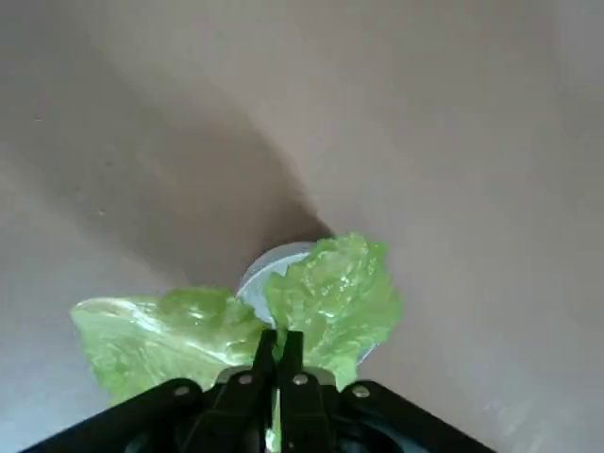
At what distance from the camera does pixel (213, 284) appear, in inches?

11.2 in.

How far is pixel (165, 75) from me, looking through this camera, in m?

0.225 m.

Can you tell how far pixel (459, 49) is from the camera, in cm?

25.5 cm.

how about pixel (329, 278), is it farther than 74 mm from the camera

Yes.

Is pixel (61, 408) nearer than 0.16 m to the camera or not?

No.

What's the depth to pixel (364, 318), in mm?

171 mm.

